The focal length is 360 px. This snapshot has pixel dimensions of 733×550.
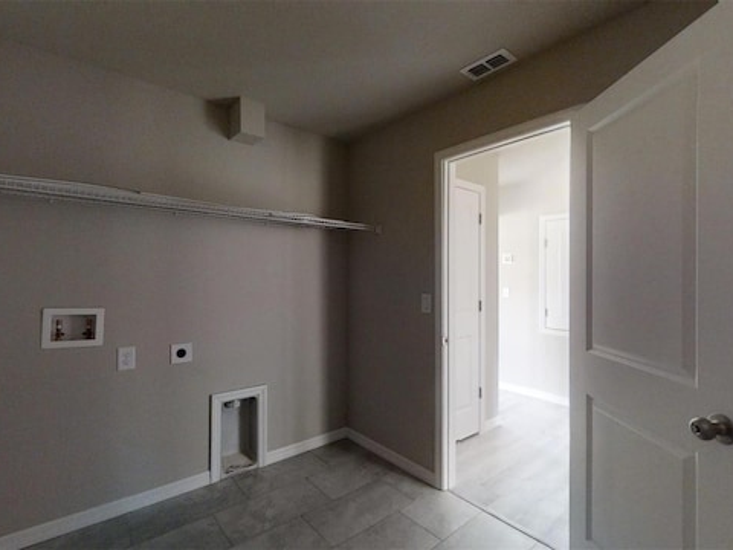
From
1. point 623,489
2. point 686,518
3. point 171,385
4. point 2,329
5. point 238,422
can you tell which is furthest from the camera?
point 238,422

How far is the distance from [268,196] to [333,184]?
604 mm

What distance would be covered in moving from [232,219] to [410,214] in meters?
1.17

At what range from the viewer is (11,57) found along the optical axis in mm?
1602

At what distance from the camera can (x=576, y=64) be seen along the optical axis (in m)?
1.67

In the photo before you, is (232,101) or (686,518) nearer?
(686,518)

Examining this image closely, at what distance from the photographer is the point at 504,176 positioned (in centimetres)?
393

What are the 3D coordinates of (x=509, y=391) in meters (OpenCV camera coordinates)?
(1.65, 1.37, 4.31)

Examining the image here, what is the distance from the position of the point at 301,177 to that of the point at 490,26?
154 cm

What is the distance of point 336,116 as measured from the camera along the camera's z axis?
248 centimetres

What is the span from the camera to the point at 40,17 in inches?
57.5

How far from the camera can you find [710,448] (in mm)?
972

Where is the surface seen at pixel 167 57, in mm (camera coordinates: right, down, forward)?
(-1005, -1092, 1759)

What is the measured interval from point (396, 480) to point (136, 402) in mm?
1640

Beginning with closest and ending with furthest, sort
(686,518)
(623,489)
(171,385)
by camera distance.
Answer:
1. (686,518)
2. (623,489)
3. (171,385)

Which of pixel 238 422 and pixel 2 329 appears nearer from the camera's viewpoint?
pixel 2 329

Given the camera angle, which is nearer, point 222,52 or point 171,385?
point 222,52

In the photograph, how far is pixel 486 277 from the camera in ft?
10.9

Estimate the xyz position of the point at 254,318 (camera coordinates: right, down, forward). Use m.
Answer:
(-0.77, 0.30, 2.42)

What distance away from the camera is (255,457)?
242cm

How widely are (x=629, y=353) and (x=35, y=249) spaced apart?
254 cm

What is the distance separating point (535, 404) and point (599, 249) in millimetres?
3048

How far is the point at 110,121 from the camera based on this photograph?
6.13 ft
